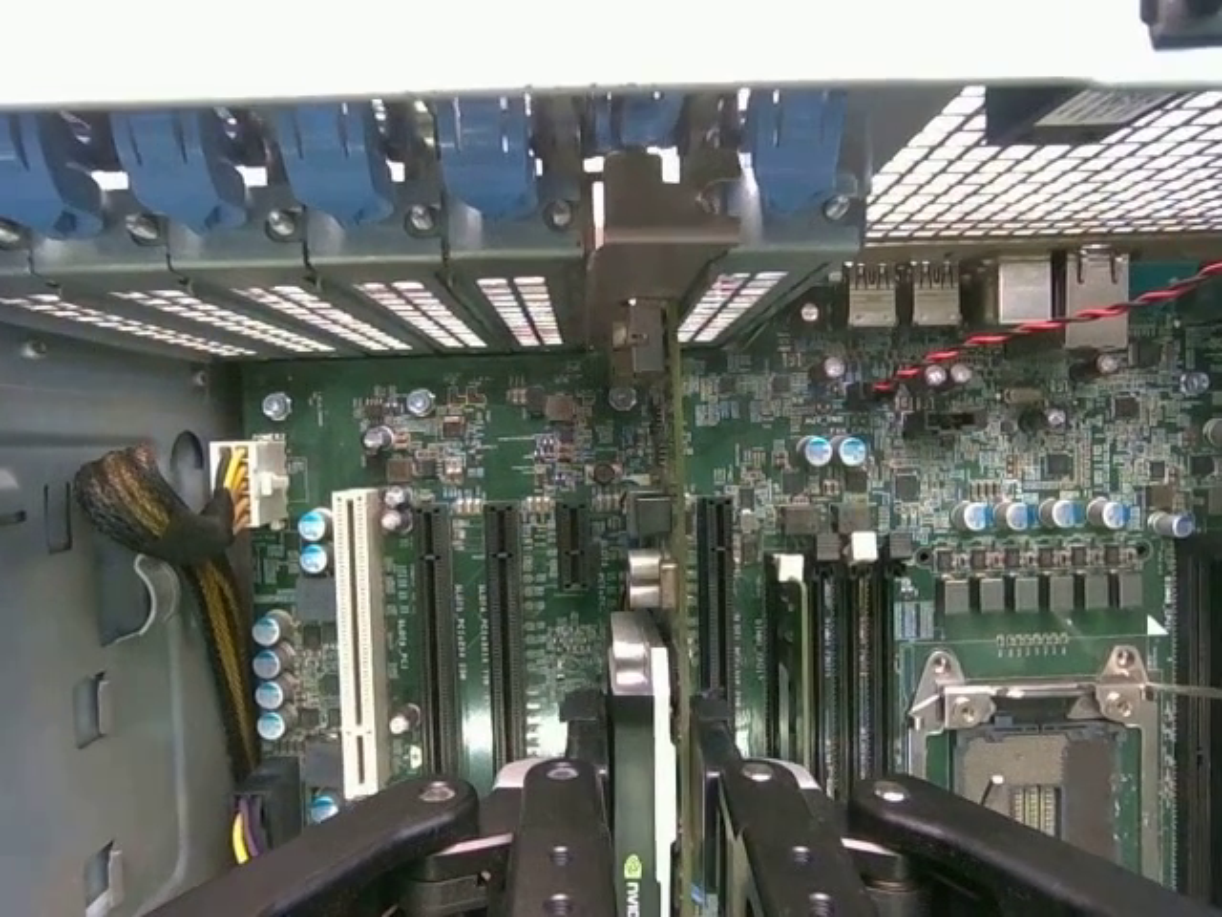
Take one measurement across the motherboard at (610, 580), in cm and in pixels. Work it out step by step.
Real size ≈ 27.5 cm
Endpoints: (254, 577), (1174, 586)
Size in the image = √((1174 − 254)² + (586 − 577)²) = 920 px
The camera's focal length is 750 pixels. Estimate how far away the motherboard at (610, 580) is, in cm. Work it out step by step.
Distance = focal length × real size ÷ size in the image = 750 × 27.5 ÷ 920 = 22.4 cm
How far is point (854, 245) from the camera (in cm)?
11.2
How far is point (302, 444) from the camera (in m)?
0.22
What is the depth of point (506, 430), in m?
0.22
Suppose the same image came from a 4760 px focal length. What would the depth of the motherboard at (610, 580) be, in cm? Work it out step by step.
Distance = focal length × real size ÷ size in the image = 4760 × 27.5 ÷ 920 = 142.3 cm
